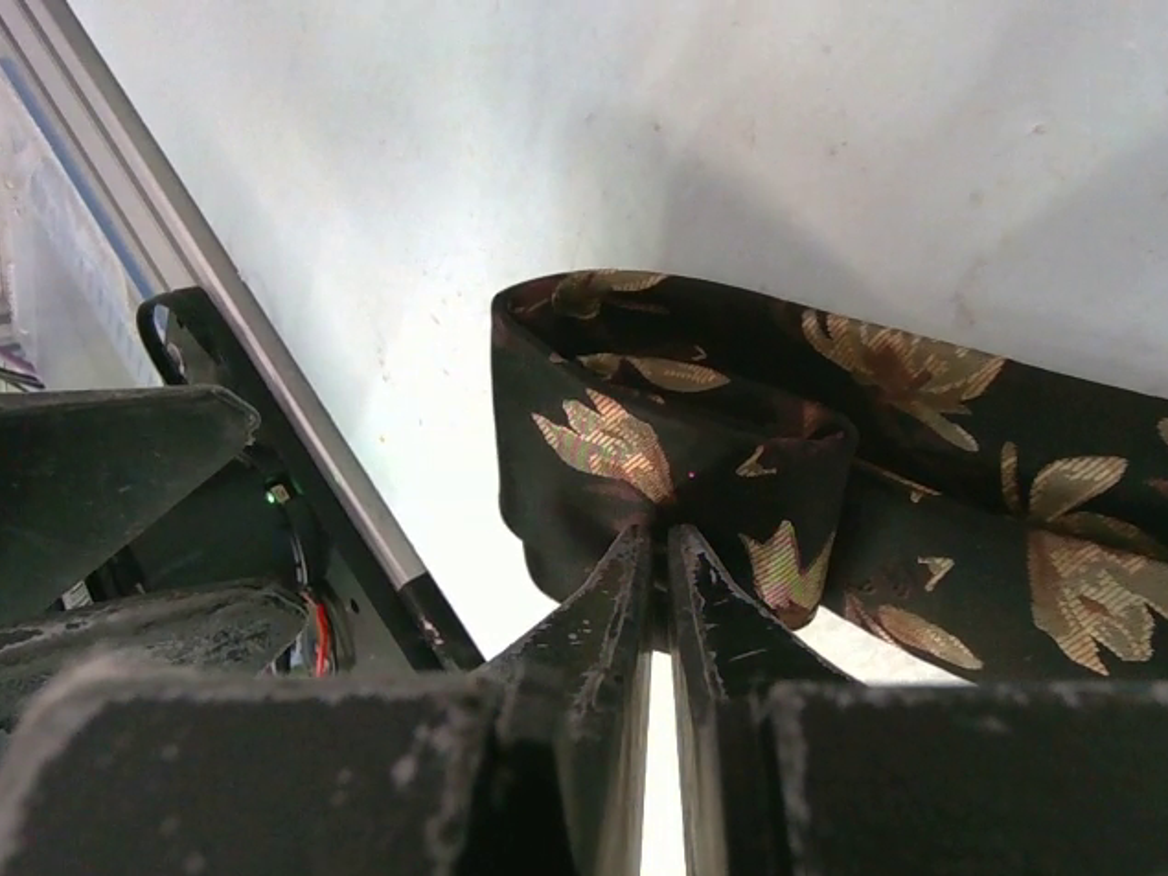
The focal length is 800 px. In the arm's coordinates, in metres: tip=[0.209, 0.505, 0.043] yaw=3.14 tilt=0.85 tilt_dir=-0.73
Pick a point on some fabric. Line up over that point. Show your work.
Fabric: pixel (1053, 525)
Spot straight below the gripper: (754, 484)
Gap right in the picture ≈ 0.062 m
Gap up in the picture ≈ 0.012 m (measured parallel to the ground, though from here the point appears below the landing spot)
Picture right, in the arm's axes = (cos(yaw), sin(yaw)) = (cos(3.14), sin(3.14)) = (-1.000, 0.002)
Picture up, in the arm's axes = (-sin(yaw), cos(yaw)) = (-0.002, -1.000)
Move = gap right × picture right + gap up × picture up = 0.062 × (-1.000, 0.002) + 0.012 × (-0.002, -1.000) = (-0.062, -0.012) m
Target = tip + move = (0.209, 0.505) + (-0.062, -0.012) = (0.147, 0.493) m
Length of the move = √((-0.062)² + (-0.012)²) = 0.063 m
Lined up before the move (within 0.02 m)? 0.063 ≥ 0.02, so no
